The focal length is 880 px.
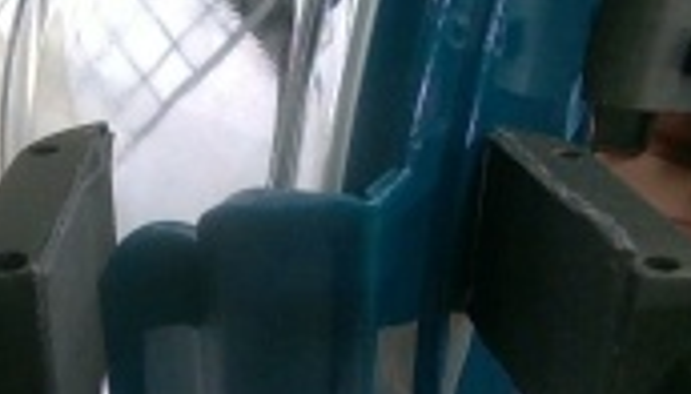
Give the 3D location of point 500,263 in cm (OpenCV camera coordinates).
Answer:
(1.9, 0.8, 11.0)

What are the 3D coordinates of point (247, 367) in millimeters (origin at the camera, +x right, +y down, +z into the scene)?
(-11, 19, 95)

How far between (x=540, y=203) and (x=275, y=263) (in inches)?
1.21

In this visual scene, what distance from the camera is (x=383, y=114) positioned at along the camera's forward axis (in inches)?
3.90

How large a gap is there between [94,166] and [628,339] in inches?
2.38

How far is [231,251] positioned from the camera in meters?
0.091

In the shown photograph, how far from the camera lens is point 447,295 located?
0.116m

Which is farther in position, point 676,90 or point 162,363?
point 676,90

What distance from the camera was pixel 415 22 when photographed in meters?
0.098

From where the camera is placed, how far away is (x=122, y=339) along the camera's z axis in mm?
104

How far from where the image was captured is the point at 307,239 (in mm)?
89

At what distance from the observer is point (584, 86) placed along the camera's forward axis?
0.188 metres

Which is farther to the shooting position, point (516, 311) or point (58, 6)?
point (58, 6)

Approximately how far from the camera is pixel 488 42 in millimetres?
110

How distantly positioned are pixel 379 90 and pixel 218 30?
0.030 m

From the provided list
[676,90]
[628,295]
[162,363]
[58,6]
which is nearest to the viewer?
[628,295]

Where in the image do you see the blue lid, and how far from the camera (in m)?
(476, 138), 0.114 m
